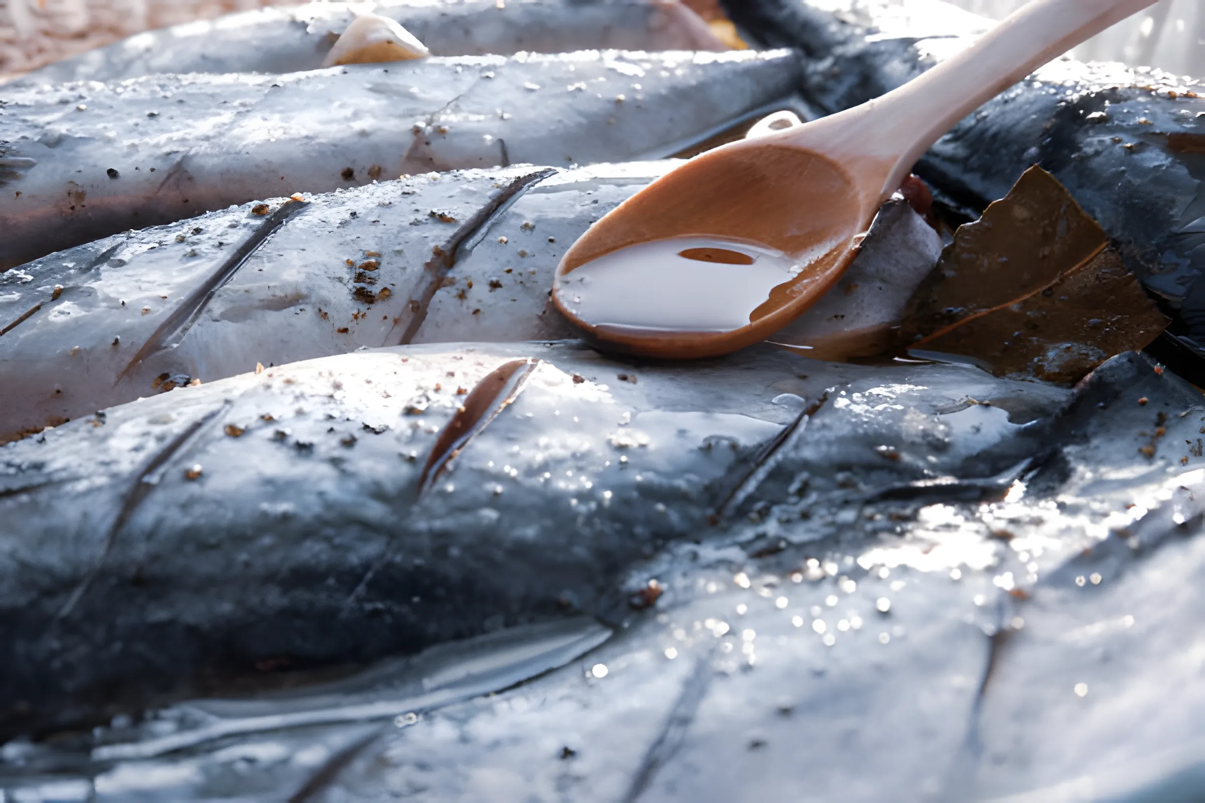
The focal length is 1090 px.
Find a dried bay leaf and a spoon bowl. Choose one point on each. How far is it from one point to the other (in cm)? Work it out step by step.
Dried bay leaf: pixel (1030, 292), depth ~ 17.5 cm
Spoon bowl: pixel (714, 252), depth ~ 18.9 cm
Offset across the image ~ 5.0 cm
Depth offset = 18.9 - 17.5 = 1.4 cm
Distance = sqrt(offset across the image**2 + depth offset**2) = sqrt(5.0**2 + 1.4**2) = 5.2 cm
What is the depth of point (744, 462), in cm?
14.3
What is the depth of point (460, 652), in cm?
13.1
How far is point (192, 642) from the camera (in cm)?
12.8
